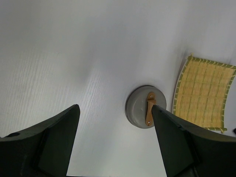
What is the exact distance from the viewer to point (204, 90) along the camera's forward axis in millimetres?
425

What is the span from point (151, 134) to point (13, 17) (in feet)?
1.287

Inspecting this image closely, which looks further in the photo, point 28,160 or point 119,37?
point 119,37

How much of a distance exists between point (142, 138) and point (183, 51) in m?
0.254

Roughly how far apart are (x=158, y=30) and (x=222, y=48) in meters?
0.230

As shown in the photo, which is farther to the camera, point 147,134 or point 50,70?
point 147,134

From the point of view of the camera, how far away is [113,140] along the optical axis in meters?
0.353

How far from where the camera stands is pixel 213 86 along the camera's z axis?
0.433 m

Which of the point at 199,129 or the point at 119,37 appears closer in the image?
the point at 199,129

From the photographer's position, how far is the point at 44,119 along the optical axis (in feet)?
0.950

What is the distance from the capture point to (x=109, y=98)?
0.330 metres

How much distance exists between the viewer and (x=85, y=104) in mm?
313

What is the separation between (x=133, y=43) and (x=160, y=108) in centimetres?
22.8

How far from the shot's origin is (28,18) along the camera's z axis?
25.0cm

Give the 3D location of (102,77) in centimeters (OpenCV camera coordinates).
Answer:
(-3.5, -2.8, 31.5)

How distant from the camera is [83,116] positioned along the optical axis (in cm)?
31.6

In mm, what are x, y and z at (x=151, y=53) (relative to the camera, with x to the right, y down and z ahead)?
(80, -88, 346)
